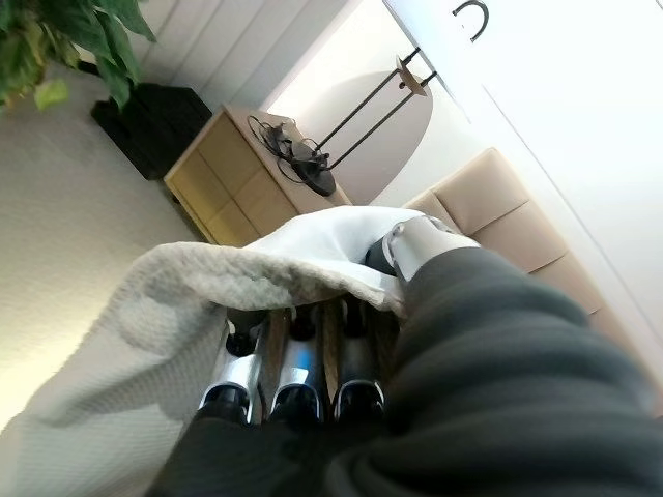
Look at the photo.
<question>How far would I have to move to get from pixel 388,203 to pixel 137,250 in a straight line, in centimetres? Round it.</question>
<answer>about 81 centimetres</answer>
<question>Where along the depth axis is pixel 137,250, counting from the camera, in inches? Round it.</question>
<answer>about 31 inches</answer>
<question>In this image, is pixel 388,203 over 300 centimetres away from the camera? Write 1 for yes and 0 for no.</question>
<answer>0</answer>
